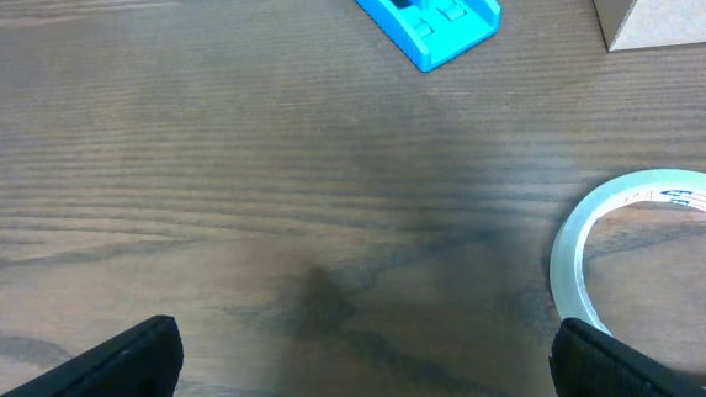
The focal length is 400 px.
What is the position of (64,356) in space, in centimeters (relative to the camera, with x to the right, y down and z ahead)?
(-13.5, 7.4, 19.0)

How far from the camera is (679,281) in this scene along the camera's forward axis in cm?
15.5

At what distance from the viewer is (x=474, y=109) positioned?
206 millimetres

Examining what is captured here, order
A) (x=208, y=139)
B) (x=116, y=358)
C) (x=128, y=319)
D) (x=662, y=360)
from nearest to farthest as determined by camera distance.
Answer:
(x=116, y=358), (x=662, y=360), (x=128, y=319), (x=208, y=139)

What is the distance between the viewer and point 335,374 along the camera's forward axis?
0.164 metres

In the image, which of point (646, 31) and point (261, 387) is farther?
point (646, 31)

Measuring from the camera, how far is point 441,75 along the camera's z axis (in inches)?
8.61

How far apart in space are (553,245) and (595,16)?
14.1cm

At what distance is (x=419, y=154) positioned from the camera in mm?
200

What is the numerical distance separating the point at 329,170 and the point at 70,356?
5.92 inches

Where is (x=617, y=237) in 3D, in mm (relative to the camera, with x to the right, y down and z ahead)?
(113, 16, 166)

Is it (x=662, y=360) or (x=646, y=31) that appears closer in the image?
(x=662, y=360)

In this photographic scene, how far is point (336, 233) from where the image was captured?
7.50 inches

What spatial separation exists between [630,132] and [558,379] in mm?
145

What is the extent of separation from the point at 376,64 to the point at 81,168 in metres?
0.183

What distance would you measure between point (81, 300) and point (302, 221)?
4.61 inches

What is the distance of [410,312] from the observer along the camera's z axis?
0.169 m

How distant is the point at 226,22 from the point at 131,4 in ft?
0.288

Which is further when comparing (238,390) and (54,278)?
(54,278)

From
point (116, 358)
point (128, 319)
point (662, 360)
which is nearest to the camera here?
point (116, 358)

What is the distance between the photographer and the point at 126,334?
0.271 ft

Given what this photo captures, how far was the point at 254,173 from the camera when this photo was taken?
0.702 ft

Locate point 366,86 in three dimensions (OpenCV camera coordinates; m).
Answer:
(0.008, -0.063, 0.225)
